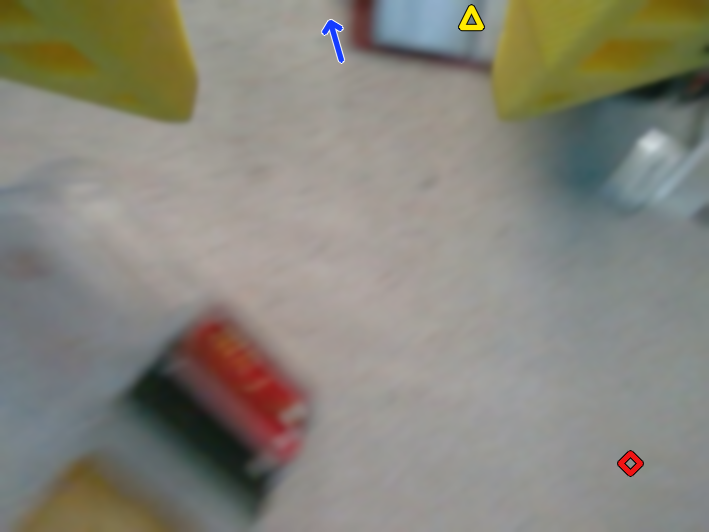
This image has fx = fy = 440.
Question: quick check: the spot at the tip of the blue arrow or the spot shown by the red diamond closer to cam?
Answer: the spot at the tip of the blue arrow

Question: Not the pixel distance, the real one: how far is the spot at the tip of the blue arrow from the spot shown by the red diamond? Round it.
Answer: 42 cm

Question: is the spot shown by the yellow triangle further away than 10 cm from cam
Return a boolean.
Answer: true

